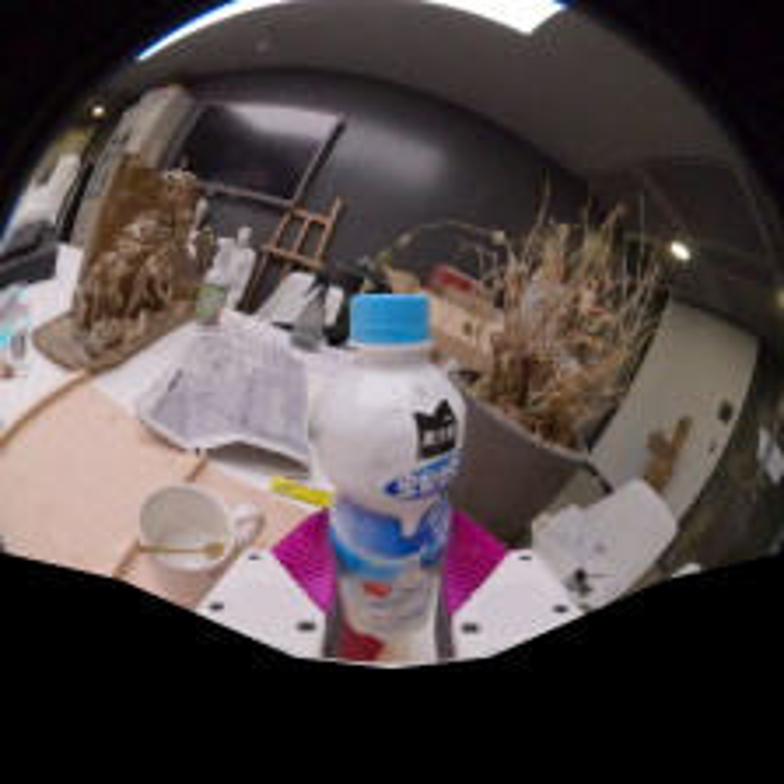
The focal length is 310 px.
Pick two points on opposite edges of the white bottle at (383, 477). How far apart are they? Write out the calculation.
True span ≈ 4.1 cm
Endpoints: (327, 477), (453, 477)
Apparent span = 453 - 327 = 126 px
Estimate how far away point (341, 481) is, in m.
0.092
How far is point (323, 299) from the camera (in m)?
0.762
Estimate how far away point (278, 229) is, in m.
1.977
